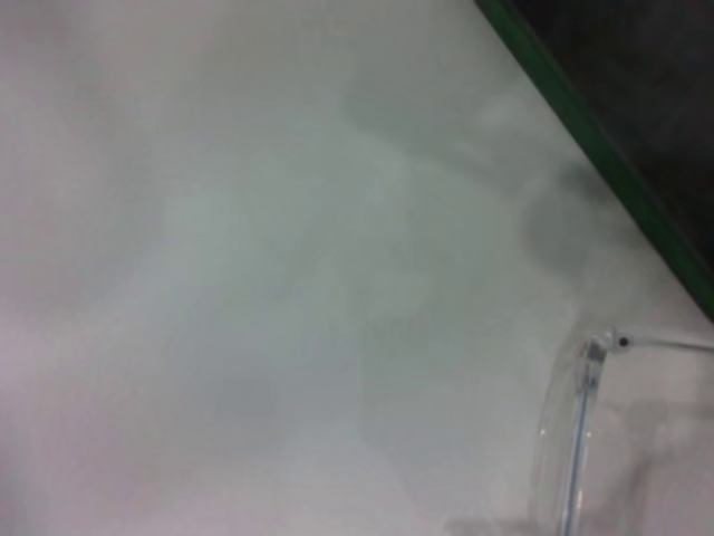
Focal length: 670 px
Work out how far the point at (445, 447) is from the camera's viewpoint.
Around 20.0 centimetres.
Does the point at (309, 169) fall at a range of less than 9.8 centimetres from the camera? (Y/N)
N.
Quick one: depth of the point at (267, 340)?
Around 20.8 centimetres.
How far is the point at (326, 170) from where the picture was taken?
Around 21.9 centimetres.
